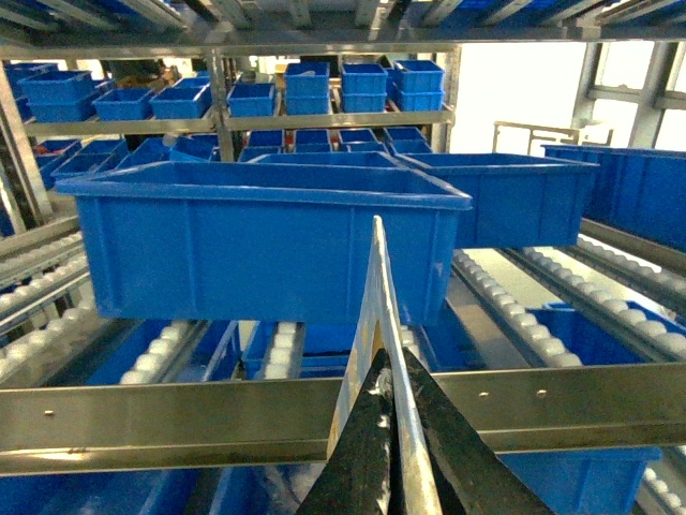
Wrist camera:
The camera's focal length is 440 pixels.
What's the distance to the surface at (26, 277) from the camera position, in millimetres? 912 mm.
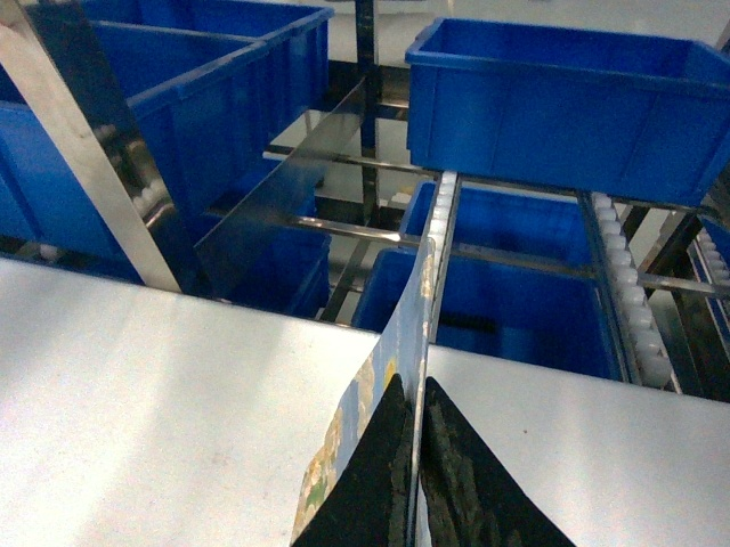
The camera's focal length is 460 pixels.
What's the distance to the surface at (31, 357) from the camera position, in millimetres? 366 mm.
